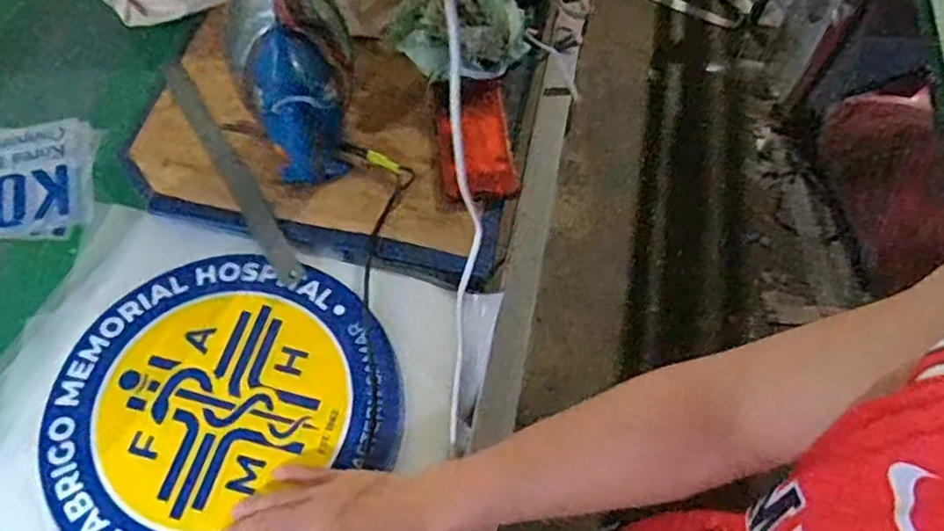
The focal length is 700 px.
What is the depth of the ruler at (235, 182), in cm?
72.4
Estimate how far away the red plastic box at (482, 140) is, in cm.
75.2
